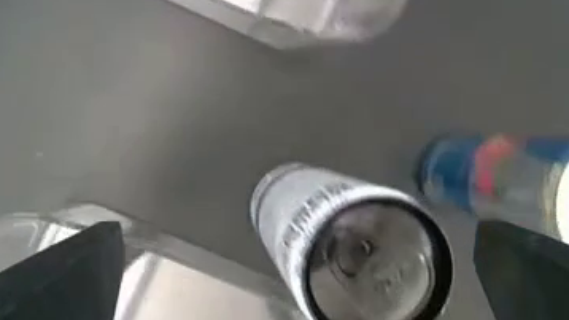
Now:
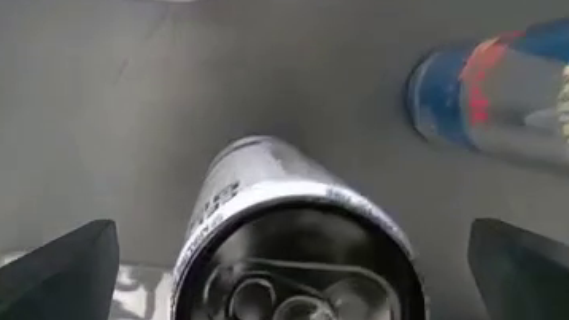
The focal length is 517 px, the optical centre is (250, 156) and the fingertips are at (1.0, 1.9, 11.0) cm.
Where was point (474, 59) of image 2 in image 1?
[485, 150]
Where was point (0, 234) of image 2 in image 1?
[68, 188]
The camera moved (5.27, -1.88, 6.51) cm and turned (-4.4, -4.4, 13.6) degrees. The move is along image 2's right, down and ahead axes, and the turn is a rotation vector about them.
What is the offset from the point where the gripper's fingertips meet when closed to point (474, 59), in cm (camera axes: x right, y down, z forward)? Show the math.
In image 1: (485, 150)
Lens distortion: small
Without the rotation = (485, 150) rotated by (4.4, 4.4, -13.6) degrees = (523, 47)
Parallax in x = 523 - 474 = 49 px
Pixels from centre = 523 - 250 = 273 px
Depth = (focal length × move right - pixels from centre × move ahead) / parallax = (517 × 5.27 - 273 × 6.51) / 49 = (2724.59 - 1777.23) / 49 = 947.36 / 49 = 19.3 cm
Right of the camera = (x - centre x) × depth / focal length = (474 - 250) × 19.3 / 517 = 8.4 cm
Down from the camera = (y - centre y) × depth / focal length = (59 - 156) × 19.3 / 517 = -3.6 cm
Offset = (right, down, depth) - fingertips = (8.4, -3.6, 19.3) - (1.0, 1.9, 11.0) = (7.4, -5.5, 8.3) cm
Would the fingertips close on that exact spot? no
